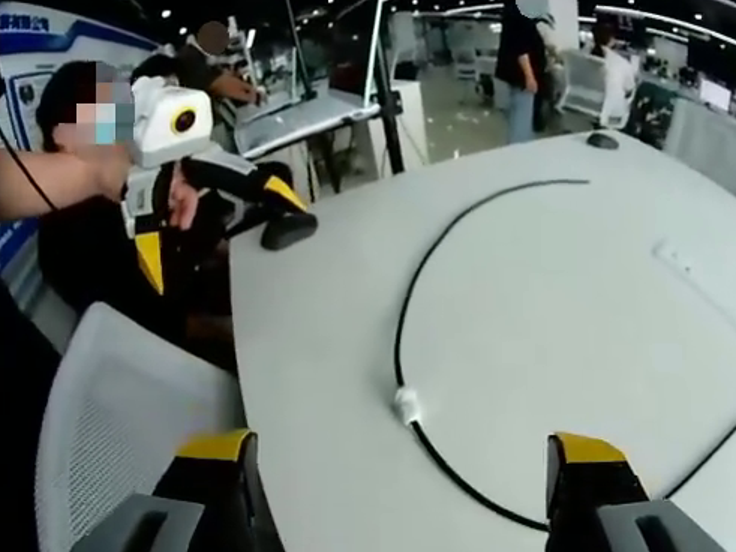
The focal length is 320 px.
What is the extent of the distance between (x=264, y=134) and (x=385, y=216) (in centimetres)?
31.6

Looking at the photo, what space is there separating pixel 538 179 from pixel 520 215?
15.3cm

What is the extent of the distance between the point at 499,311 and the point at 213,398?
1.118 ft

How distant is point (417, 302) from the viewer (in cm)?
35.7

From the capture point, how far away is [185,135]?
0.741 ft

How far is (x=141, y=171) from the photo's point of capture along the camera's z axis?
0.715ft

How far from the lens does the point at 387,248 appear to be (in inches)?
17.45

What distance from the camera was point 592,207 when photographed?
1.434 ft

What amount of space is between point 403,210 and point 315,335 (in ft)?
0.877

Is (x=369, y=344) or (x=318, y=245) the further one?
(x=318, y=245)

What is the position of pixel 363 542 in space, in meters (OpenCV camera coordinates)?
(-0.008, 0.201, 0.178)

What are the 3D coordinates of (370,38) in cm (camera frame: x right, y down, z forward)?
(-0.3, -42.0, 44.7)

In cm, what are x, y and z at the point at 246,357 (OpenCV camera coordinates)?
(-14.2, 9.3, 34.0)

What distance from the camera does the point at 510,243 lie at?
0.404 meters

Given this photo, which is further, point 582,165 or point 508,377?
point 582,165

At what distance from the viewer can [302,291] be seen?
40.8cm

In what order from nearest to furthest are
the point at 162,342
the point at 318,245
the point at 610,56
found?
the point at 162,342
the point at 318,245
the point at 610,56

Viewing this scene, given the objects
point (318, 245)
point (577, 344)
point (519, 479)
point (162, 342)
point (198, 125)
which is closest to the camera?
point (519, 479)

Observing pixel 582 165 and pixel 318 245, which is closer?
pixel 318 245

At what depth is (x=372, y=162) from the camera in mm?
2045

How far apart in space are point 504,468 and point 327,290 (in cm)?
28.8

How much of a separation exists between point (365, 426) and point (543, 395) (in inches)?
6.43

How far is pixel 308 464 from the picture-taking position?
0.777ft
